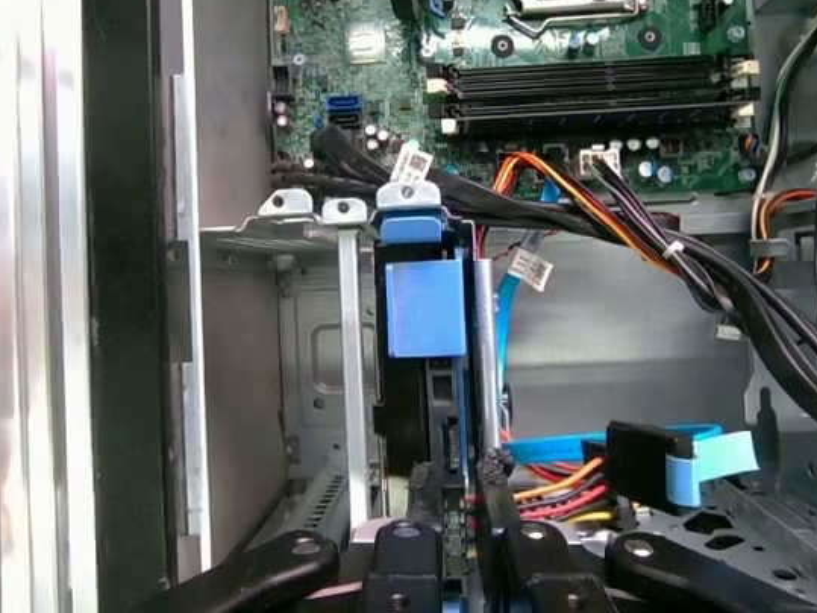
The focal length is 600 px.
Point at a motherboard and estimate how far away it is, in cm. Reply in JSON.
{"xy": [566, 22], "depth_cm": 30.5}
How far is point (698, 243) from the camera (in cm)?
24.9
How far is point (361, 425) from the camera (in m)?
0.17
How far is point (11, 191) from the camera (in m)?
0.34
